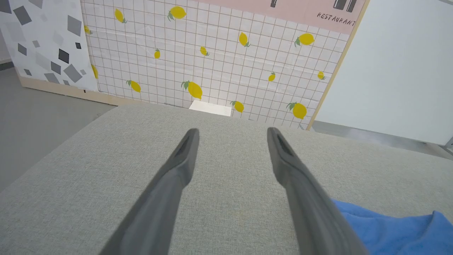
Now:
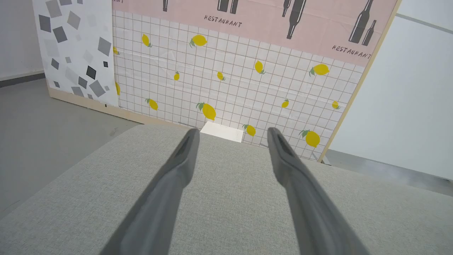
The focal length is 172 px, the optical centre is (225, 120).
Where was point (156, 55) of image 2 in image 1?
[132, 31]
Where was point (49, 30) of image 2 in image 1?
[9, 11]
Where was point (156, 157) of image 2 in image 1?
[141, 134]
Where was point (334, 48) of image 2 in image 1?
[319, 16]
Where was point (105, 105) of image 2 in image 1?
[84, 90]
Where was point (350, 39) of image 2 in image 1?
[335, 6]
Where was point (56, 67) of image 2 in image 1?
[24, 53]
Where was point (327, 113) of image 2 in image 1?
[313, 84]
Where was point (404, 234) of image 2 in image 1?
[387, 187]
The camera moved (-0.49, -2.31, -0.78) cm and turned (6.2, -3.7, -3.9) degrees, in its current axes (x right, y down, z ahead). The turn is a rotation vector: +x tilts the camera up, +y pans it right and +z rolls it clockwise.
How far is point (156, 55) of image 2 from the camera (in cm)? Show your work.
Match in image 1: (132, 31)
Lens distortion: small
Without the rotation = (132, 31) rotated by (-6.2, 3.7, 3.9) degrees = (155, 50)
Shift in y = 50 - 55 = -5 px, too small to triangulate
Depth ≈ 90.5 cm
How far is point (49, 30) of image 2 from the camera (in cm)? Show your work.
Match in image 1: (9, 11)
Lens distortion: too large to triangulate
Depth ≈ 95.1 cm
